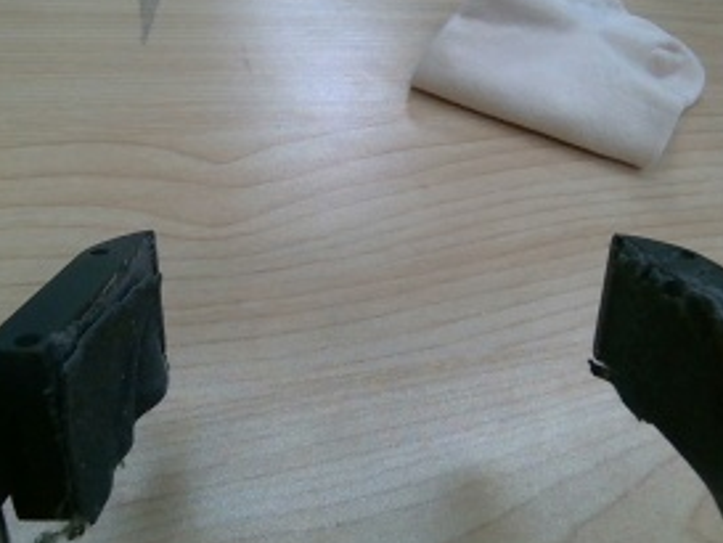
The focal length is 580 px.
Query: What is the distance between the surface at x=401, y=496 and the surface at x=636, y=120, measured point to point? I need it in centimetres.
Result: 14.1
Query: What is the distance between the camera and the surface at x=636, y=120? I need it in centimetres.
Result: 18.6
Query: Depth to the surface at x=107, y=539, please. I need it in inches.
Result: 3.9
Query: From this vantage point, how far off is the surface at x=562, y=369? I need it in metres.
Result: 0.138
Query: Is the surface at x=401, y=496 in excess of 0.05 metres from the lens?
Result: Yes.
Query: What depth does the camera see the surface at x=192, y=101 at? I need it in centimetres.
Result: 17.8
